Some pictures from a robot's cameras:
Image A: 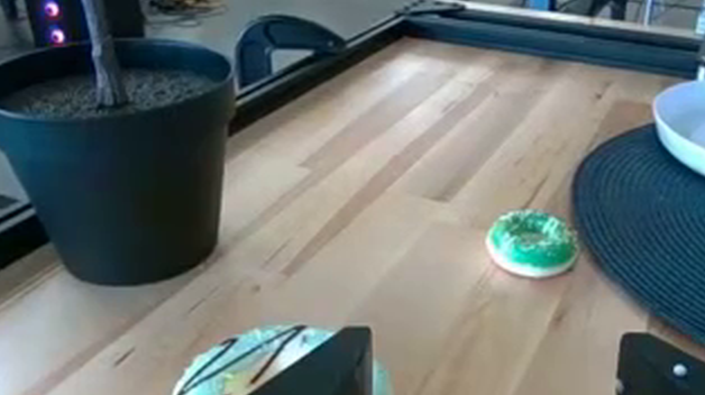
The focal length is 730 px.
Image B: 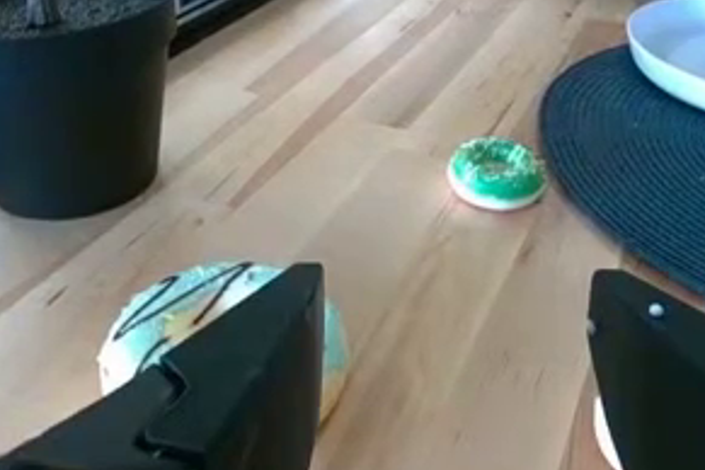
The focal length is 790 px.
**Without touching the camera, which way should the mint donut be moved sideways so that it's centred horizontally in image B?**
left

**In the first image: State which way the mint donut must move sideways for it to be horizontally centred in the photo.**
left

